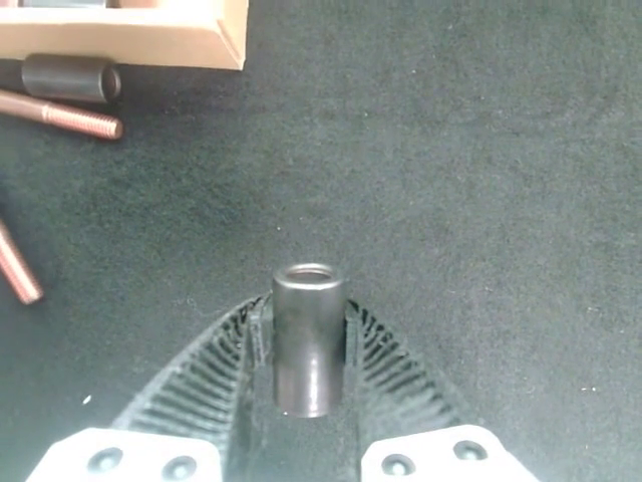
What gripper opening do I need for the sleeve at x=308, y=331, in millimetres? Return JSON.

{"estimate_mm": 19}

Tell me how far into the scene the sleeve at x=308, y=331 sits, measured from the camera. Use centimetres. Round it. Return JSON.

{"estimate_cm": 12}

